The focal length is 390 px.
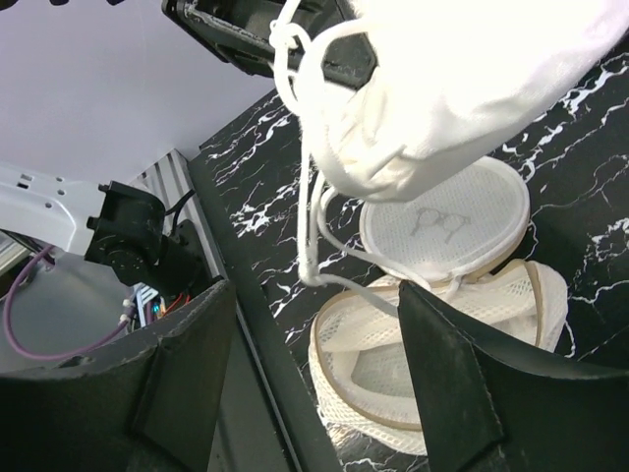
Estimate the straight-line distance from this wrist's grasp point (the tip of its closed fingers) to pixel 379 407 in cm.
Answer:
12.2

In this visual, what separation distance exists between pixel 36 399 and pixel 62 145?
2.355 ft

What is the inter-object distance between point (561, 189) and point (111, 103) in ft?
2.10

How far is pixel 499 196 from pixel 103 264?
1.317 ft

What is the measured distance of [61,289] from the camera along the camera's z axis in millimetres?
630

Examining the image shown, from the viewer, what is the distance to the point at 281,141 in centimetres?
57.9

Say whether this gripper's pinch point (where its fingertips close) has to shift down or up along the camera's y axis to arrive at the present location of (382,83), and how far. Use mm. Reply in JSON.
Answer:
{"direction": "up", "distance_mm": 74}

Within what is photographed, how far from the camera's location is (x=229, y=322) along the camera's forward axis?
13.8 centimetres

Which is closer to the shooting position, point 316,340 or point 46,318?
point 316,340

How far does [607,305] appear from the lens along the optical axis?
0.29 meters

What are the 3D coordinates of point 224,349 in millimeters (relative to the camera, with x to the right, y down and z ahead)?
(-32, 37, 132)

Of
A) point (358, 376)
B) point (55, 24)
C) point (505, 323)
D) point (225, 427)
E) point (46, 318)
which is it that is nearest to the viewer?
point (505, 323)

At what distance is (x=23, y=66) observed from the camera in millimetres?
539

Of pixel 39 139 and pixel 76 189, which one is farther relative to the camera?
pixel 39 139

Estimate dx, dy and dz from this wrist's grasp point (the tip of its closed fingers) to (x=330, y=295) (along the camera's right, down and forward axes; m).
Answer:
(0.014, 0.038, 0.251)

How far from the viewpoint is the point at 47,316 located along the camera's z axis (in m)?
0.61

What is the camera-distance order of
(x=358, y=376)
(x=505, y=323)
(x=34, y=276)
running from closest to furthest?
(x=505, y=323)
(x=358, y=376)
(x=34, y=276)

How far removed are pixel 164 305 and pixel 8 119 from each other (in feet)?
1.27

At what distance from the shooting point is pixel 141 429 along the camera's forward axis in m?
0.07

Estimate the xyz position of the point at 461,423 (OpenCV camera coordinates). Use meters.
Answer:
(0.031, 0.040, 0.083)

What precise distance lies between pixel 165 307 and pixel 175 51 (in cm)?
40.0

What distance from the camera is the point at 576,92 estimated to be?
1.306 feet

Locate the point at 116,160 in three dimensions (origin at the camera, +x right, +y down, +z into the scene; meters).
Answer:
(-0.360, -0.141, 0.681)

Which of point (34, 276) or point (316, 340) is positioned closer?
point (316, 340)

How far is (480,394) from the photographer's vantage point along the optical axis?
0.240ft

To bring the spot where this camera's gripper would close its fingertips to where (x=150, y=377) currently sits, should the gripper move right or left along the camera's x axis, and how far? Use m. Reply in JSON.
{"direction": "left", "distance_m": 0.031}

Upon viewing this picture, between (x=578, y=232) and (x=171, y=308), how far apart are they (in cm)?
43.9
